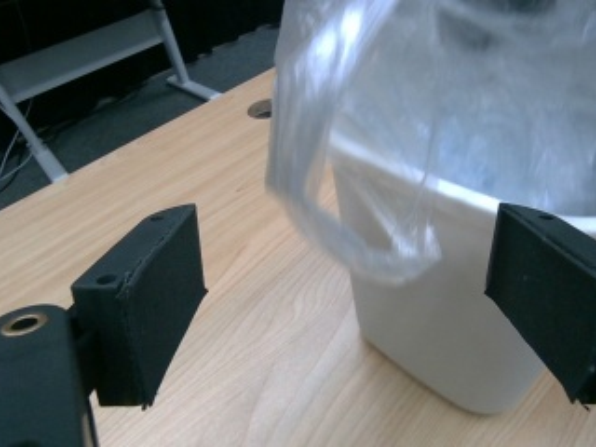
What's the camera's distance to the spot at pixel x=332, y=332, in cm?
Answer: 26.3 centimetres
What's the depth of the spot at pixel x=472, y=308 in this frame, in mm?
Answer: 150 millimetres
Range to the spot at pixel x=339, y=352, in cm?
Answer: 25.2 centimetres
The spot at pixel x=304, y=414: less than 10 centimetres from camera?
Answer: no
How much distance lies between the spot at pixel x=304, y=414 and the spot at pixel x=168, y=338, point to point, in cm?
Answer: 16.9 centimetres
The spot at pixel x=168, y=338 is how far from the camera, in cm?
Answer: 8.5 centimetres
